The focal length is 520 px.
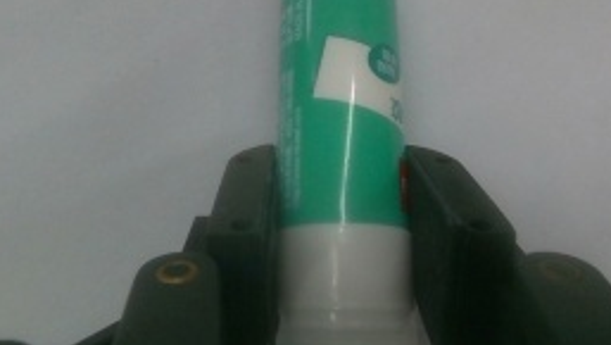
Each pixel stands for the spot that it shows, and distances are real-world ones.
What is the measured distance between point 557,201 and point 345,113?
6.5 cm

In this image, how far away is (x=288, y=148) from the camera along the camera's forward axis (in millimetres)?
83

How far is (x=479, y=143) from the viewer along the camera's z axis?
0.120 m

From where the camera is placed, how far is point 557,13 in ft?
0.423

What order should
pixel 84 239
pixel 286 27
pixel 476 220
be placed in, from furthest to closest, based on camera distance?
pixel 84 239
pixel 286 27
pixel 476 220

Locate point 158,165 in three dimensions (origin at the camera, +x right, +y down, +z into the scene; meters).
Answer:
(-0.034, -0.002, 0.117)

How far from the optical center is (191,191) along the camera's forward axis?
0.116 m

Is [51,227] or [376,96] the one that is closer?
[376,96]

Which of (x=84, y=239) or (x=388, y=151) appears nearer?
(x=388, y=151)

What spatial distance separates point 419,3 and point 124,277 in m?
0.095

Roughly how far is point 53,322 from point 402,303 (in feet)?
0.248

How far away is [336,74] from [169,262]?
3.8 centimetres

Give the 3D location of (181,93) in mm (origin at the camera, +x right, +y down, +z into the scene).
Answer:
(-29, -19, 121)

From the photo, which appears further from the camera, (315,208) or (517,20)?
(517,20)

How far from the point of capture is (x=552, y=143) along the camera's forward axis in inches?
4.76

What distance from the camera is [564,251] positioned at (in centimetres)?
11.5

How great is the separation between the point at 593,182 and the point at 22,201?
0.424ft

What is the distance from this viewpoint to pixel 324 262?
0.245 feet

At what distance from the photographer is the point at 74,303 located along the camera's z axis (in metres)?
0.109

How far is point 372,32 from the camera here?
0.279ft

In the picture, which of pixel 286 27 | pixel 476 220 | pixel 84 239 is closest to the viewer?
pixel 476 220

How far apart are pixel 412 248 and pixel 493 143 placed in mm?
51

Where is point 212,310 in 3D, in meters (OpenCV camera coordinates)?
(-0.011, 0.016, 0.061)
